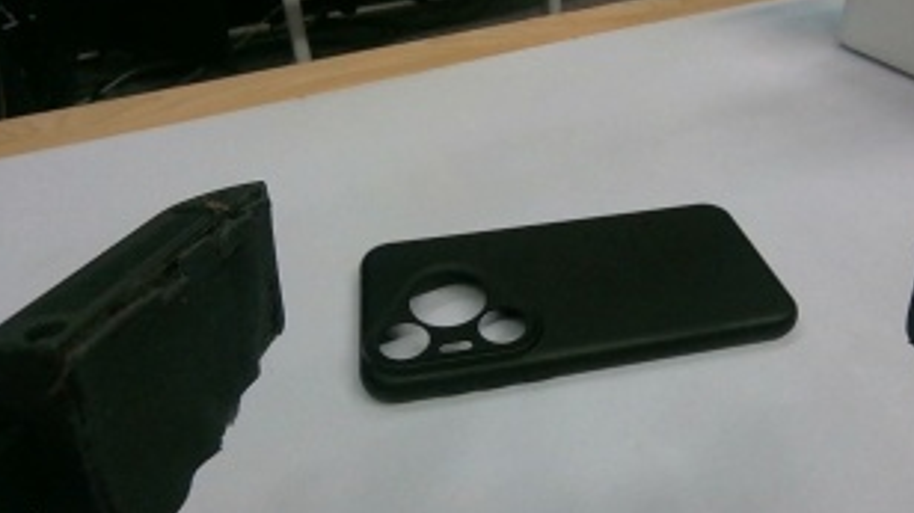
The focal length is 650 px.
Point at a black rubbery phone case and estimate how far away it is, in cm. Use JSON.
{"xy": [651, 283], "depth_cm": 25.4}
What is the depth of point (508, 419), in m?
0.215
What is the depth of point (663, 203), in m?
0.316
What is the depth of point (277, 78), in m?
0.462
